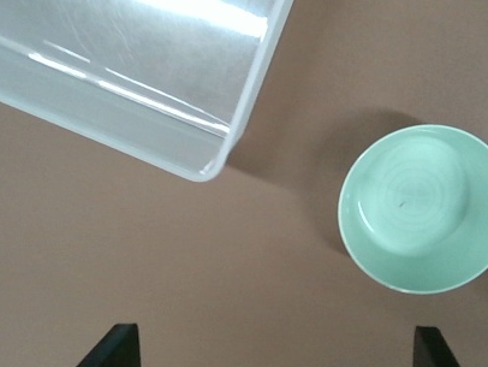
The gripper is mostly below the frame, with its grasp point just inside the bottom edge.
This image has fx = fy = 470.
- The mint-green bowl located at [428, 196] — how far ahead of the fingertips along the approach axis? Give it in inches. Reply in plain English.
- The approach depth from the fingertips to the mint-green bowl located at [428, 196] is about 7.9 in.
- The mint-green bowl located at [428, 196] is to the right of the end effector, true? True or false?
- true
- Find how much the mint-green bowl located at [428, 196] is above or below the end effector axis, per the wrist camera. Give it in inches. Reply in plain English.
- Viewed through the wrist-mounted camera, the mint-green bowl located at [428, 196] is displaced vertically from the gripper's boresight by 1.2 in up.
